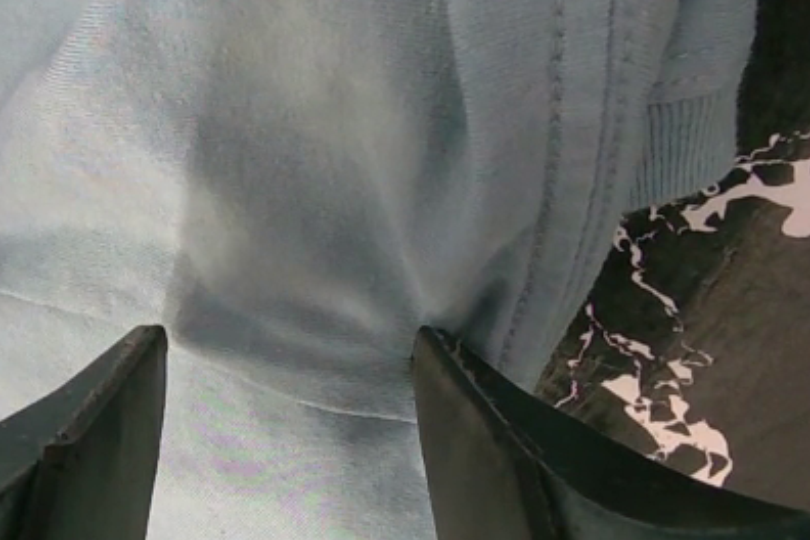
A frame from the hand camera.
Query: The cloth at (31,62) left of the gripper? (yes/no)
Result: yes
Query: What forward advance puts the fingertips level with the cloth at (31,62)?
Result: 3.6 cm.
